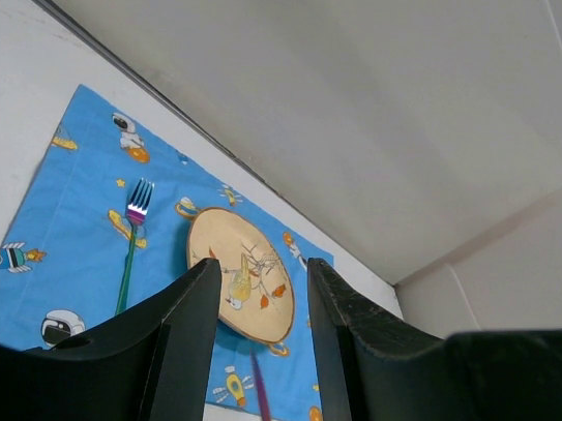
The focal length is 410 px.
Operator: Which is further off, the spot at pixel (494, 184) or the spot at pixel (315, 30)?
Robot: the spot at pixel (494, 184)
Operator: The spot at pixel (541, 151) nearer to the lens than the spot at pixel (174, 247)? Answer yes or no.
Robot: no
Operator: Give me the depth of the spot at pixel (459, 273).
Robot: 1022 millimeters
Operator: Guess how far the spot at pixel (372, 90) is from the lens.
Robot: 725 millimeters
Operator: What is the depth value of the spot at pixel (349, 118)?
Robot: 757 millimeters
